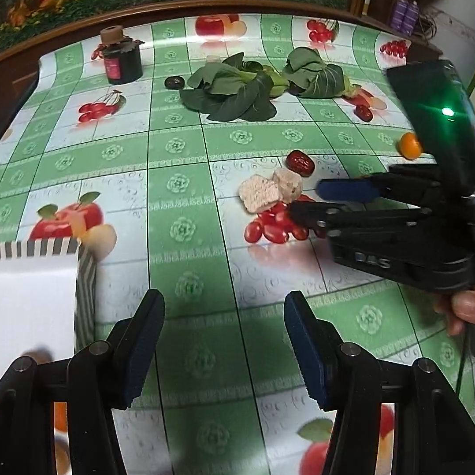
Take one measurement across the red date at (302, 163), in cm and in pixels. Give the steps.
Actual size ≈ 2.8 cm
Endpoints: (287, 156), (314, 170)
Size in the image = √((314 - 287)² + (170 - 156)²) = 30 px
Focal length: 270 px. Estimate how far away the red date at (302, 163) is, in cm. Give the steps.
Depth = focal length × actual size / size in the image = 270 × 2.8 / 30 = 25.2 cm
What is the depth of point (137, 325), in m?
0.089
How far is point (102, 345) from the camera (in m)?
0.075
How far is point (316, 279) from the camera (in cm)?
19.3
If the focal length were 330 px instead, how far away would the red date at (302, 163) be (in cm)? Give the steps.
Depth = focal length × actual size / size in the image = 330 × 2.8 / 30 = 30.8 cm
